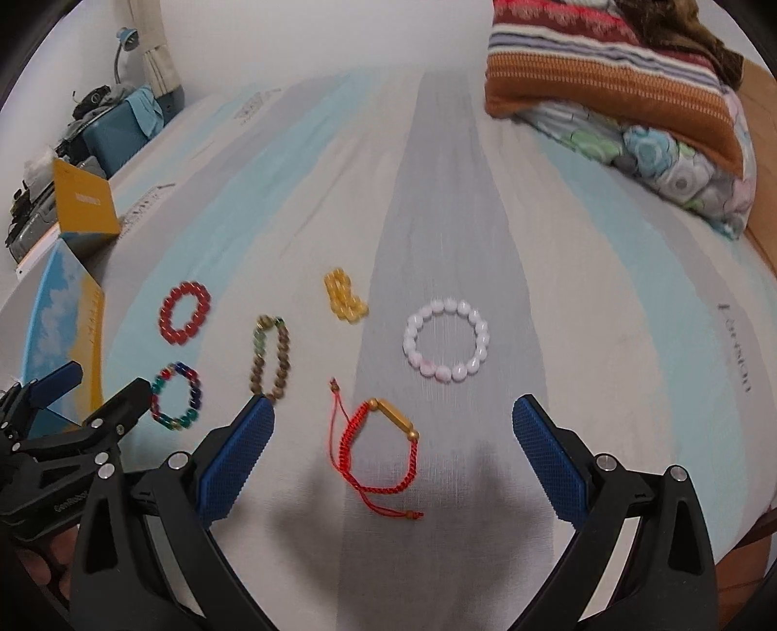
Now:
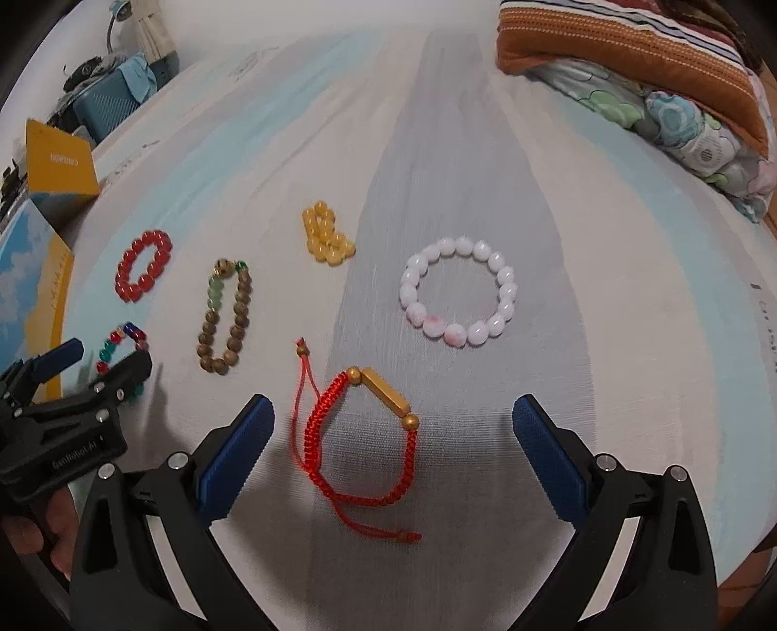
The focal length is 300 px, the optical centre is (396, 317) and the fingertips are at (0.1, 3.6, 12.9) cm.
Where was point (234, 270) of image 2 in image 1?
[273, 325]
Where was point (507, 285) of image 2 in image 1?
[482, 334]
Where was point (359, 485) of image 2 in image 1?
[377, 479]
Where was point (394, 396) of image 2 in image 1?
[401, 417]
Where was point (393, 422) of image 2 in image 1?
[401, 436]
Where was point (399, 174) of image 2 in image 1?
[399, 240]
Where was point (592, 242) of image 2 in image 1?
[556, 292]
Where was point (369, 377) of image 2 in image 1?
[384, 405]
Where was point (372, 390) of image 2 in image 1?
[386, 414]
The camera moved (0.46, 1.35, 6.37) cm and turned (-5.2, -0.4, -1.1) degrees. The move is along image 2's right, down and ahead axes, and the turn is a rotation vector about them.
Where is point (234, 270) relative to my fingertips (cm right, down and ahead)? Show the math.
In image 1: (273, 325)
Lens distortion: too large to triangulate
Estimated depth ≈ 17.6 cm
Right of the camera ≈ -10.7 cm
Down from the camera ≈ -3.1 cm
From the fingertips = (right, down, depth) − fingertips = (-10.7, -3.1, 17.6) − (0.1, 3.6, 12.9) = (-10.8, -6.7, 4.7) cm
Between the fingers? no
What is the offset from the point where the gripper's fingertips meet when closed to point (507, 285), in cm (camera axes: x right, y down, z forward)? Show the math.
In image 1: (482, 334)
Lens distortion: too large to triangulate
Estimated depth ≈ 16.4 cm
Right of the camera ≈ 6.4 cm
Down from the camera ≈ -1.9 cm
From the fingertips = (right, down, depth) − fingertips = (6.4, -1.9, 16.4) − (0.1, 3.6, 12.9) = (6.3, -5.5, 3.5) cm
Between the fingers? no
